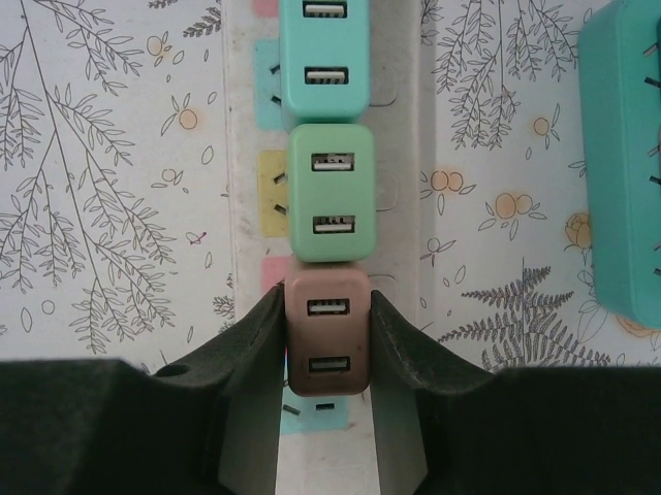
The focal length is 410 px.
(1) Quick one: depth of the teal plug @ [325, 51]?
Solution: 0.113 metres
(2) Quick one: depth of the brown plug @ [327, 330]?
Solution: 0.122 metres
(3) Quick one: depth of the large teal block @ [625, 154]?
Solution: 0.177 metres
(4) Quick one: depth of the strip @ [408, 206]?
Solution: 0.195 metres
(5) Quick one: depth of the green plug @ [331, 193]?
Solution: 0.117 metres
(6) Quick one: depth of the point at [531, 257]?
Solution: 0.208 metres
